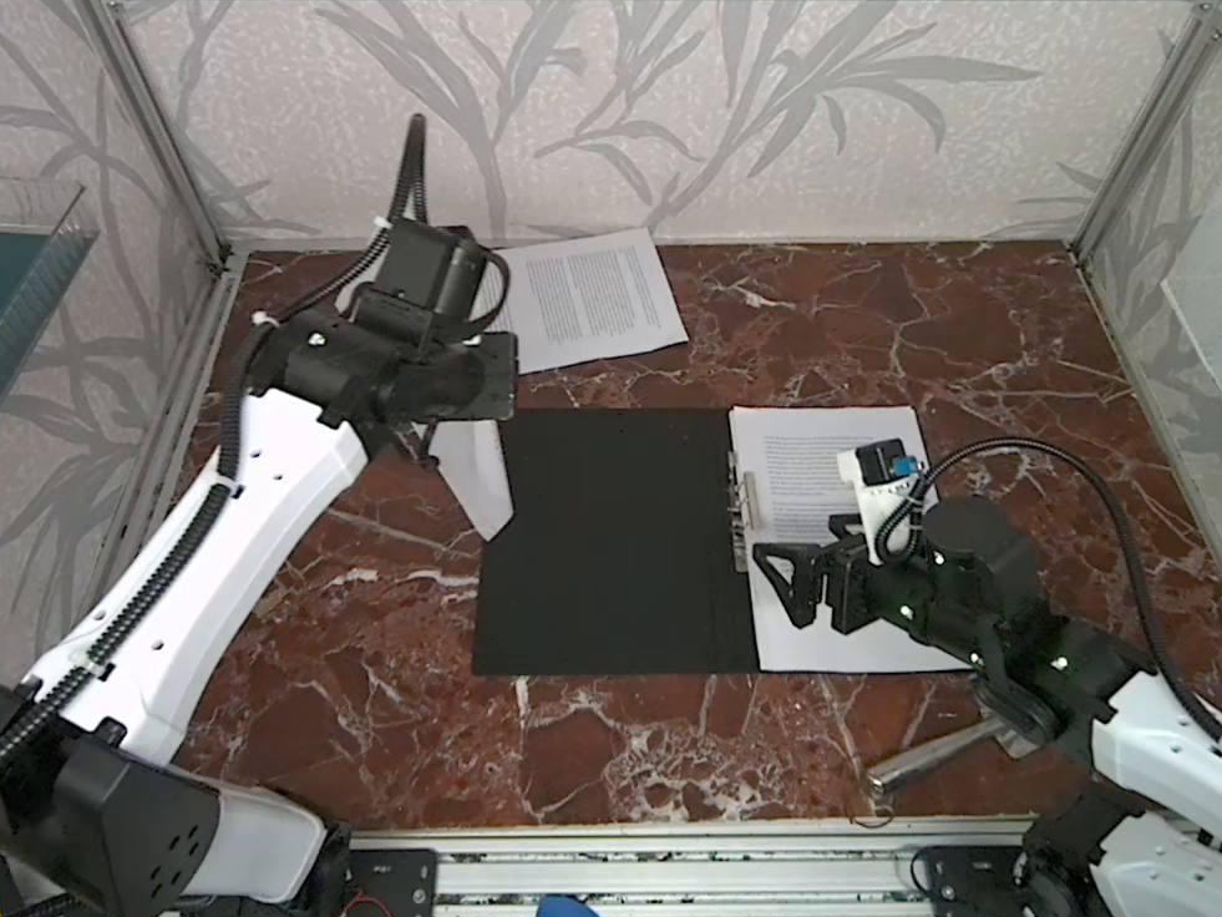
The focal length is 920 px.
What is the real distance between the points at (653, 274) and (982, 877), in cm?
73.9
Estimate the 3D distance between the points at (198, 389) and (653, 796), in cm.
70.4
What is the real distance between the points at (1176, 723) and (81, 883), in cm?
59.4
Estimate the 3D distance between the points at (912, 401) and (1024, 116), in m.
0.385
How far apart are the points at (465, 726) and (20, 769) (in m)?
0.462
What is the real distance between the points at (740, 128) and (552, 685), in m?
0.683
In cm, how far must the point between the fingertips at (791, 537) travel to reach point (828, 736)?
19.5
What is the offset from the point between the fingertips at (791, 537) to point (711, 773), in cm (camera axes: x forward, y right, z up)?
1.0, -7.0, -21.4
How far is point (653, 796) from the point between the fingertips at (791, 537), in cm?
25.9
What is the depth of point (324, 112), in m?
1.114
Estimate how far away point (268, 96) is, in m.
1.091
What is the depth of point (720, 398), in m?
1.094
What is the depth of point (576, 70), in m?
1.074
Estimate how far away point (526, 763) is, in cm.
82.9
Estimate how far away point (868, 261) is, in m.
1.232
